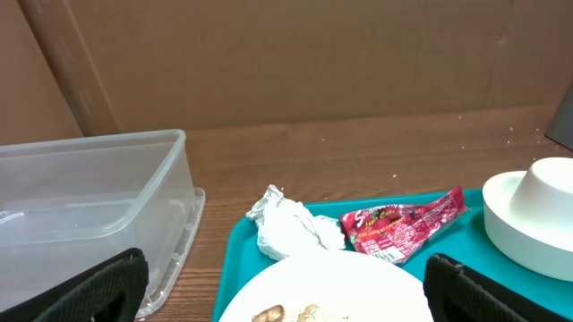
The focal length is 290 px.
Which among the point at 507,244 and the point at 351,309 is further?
the point at 507,244

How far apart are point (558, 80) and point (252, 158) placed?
1.940 ft

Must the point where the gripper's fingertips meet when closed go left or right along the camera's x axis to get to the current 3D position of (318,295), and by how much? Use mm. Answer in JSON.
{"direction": "right", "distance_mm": 27}

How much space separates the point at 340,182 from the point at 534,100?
0.463 meters

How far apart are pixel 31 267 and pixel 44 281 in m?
0.018

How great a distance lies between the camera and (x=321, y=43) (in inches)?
21.20

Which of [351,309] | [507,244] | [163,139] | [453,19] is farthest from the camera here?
[453,19]

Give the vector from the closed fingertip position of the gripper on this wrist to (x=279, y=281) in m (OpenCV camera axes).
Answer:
(-0.006, 0.073, 0.164)

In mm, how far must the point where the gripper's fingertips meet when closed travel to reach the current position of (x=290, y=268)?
183

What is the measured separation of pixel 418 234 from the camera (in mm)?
297

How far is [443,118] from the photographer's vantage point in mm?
562

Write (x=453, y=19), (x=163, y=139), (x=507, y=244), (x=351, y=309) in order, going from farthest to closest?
(x=453, y=19) > (x=163, y=139) > (x=507, y=244) > (x=351, y=309)

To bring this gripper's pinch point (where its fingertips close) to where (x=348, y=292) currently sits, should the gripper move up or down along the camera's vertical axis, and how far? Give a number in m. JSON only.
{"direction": "down", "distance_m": 0.079}

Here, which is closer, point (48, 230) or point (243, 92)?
point (48, 230)

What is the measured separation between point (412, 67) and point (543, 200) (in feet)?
1.230

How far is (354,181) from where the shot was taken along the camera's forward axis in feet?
1.362

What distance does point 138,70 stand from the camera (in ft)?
1.932

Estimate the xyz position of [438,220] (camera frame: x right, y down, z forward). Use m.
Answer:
(0.157, 0.061, 0.301)

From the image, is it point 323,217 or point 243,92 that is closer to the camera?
point 323,217

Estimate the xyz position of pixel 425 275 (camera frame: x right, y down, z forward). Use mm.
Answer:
(46, 38, 97)

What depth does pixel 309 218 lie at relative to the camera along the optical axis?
29.8 centimetres

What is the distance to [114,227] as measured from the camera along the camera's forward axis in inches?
8.73

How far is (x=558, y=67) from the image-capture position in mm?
532

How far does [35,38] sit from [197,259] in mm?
591

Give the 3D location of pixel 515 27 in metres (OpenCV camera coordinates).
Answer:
(0.398, -0.236, 0.503)

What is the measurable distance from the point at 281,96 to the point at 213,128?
16.7 cm

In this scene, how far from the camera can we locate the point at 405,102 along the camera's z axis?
0.586 metres
